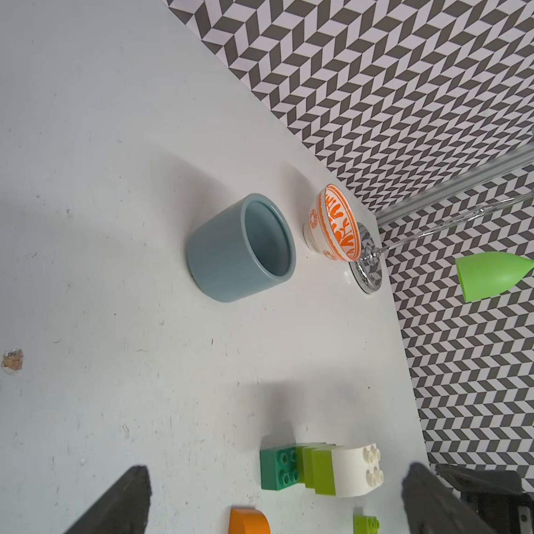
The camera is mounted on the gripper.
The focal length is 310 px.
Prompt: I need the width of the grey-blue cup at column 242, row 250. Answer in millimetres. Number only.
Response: 101

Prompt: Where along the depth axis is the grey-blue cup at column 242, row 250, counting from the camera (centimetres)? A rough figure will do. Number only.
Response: 25

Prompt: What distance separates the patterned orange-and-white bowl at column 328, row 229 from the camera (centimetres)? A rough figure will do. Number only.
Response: 44

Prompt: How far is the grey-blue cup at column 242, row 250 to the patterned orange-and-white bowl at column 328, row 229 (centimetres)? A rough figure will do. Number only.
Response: 23

